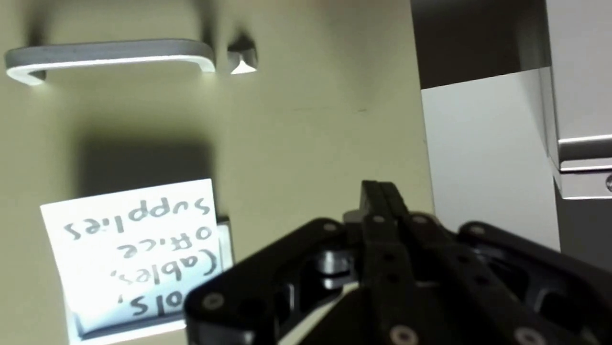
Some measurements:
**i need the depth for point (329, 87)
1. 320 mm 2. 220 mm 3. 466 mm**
2

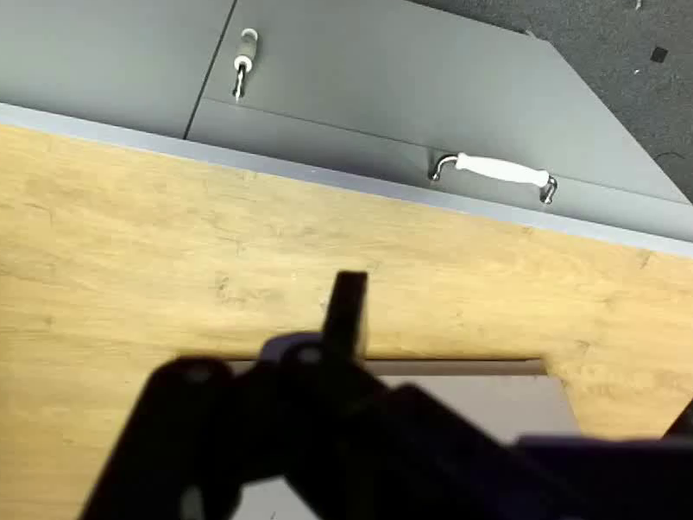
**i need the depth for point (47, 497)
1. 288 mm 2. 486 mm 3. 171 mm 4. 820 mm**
4

